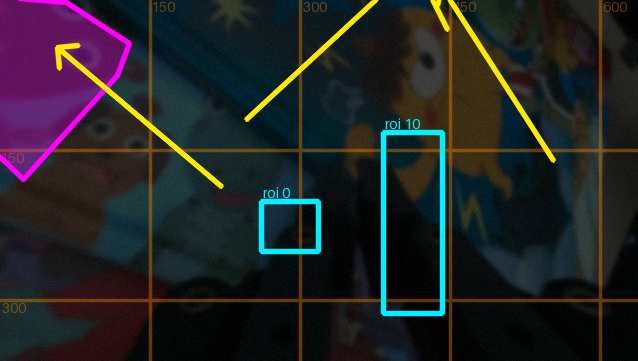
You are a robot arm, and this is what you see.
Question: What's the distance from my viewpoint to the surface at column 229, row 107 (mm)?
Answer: The surface at column 229, row 107 sits about 104 mm away.

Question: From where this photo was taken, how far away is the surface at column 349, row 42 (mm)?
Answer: Around 122 mm.

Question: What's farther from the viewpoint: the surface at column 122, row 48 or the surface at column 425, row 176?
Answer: The surface at column 425, row 176 is further away.

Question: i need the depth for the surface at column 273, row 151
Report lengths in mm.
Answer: It's roughly 108 mm from the lens.

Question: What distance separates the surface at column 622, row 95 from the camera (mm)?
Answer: Its depth is about 284 mm.

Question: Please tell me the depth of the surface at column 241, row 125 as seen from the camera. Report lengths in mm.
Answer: 105 mm or so.

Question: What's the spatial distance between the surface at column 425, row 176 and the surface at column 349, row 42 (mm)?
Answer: 58 mm or so.

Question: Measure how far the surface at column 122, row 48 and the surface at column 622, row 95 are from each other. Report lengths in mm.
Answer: Best guess: 376 mm.

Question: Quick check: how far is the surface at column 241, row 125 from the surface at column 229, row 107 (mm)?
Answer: I'd say 7 mm.

